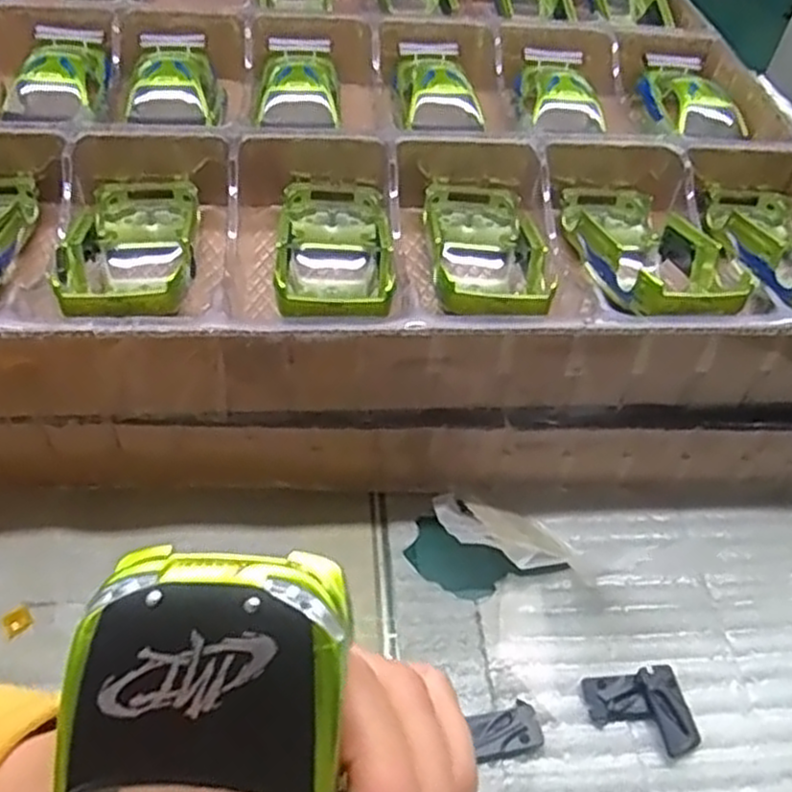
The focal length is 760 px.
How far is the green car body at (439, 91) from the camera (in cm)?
48.6
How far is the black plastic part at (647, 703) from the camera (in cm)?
30.4
